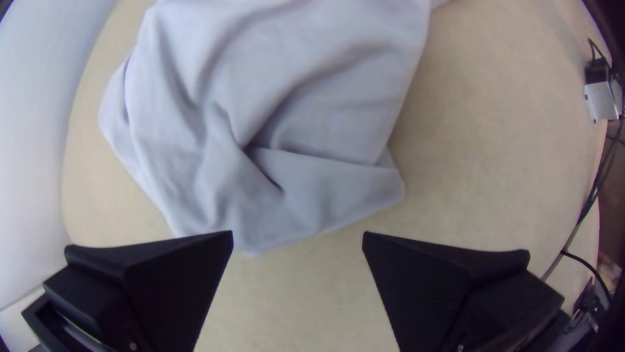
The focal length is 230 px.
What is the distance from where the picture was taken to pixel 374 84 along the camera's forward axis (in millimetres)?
105

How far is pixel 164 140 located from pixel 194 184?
0.033 meters

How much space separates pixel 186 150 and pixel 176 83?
0.041 m

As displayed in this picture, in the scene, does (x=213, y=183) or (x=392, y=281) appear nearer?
(x=392, y=281)

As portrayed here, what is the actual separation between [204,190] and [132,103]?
0.078 m

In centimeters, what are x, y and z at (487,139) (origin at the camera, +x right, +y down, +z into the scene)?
(15.5, -3.4, 13.2)

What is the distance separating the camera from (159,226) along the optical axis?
8.99 inches

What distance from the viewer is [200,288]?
7.2 cm

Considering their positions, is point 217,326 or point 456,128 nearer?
point 456,128

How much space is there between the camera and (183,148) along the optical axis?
0.379 feet

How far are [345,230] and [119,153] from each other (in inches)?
7.52

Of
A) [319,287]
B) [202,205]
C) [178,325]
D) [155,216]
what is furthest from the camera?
[155,216]

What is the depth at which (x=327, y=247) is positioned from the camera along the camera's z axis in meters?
0.181

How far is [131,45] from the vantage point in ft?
0.661

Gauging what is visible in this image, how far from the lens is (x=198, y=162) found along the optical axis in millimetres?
118

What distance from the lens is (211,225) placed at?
0.420 ft

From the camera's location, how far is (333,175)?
0.115 metres

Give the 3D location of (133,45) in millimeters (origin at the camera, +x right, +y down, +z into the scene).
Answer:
(-218, -181, 200)

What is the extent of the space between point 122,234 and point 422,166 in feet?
1.267

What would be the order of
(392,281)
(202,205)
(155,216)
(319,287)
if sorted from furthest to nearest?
(155,216) > (319,287) > (202,205) > (392,281)

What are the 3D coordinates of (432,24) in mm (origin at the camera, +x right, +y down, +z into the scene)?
(112, -128, 126)

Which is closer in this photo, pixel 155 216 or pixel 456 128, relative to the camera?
pixel 456 128

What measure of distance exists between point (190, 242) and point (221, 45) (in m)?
0.096
